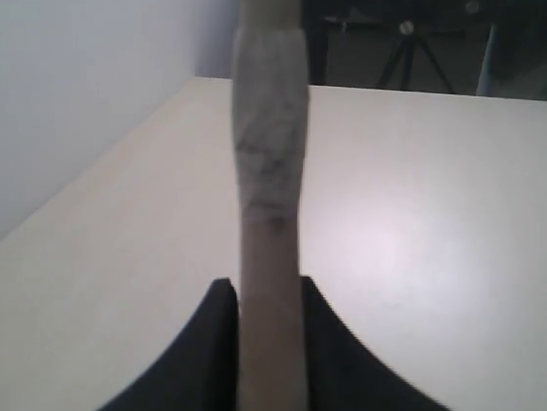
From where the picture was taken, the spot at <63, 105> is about 596 millimetres away.
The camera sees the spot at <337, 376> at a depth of 75 millimetres.
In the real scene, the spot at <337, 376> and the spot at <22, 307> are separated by 447 millimetres, point to point.
